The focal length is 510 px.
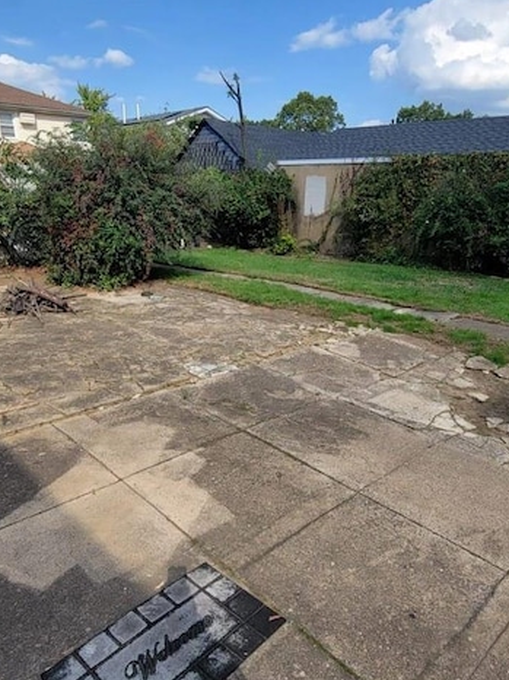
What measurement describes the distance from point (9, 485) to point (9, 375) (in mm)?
1879

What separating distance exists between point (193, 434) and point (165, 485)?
66cm

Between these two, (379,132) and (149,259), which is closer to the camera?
(149,259)

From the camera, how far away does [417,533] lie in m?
2.54

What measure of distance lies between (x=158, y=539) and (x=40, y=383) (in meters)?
2.41

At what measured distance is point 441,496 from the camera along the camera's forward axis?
2.85 m

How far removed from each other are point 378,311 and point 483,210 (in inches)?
178

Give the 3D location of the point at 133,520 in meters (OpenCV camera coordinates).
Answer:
(-0.62, 0.92, 2.57)

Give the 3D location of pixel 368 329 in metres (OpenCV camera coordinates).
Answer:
(1.40, -0.13, 6.30)

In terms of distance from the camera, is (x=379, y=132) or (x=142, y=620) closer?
(x=142, y=620)

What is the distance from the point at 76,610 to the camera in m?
1.99

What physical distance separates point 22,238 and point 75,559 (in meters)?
8.94

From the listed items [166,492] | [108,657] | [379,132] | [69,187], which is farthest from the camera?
[379,132]

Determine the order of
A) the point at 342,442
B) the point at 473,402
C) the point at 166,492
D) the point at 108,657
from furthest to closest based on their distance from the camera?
1. the point at 473,402
2. the point at 342,442
3. the point at 166,492
4. the point at 108,657

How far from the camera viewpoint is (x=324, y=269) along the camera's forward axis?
10.8 m

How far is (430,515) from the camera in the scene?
2.68m

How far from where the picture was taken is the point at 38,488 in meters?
2.82

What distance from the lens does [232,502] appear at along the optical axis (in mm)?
2749

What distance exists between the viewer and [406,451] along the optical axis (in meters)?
3.36

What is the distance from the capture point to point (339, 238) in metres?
13.1

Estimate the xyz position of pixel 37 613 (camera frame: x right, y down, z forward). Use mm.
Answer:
(-856, 1075, 1976)

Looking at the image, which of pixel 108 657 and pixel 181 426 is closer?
pixel 108 657

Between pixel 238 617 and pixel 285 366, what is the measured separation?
10.2 feet
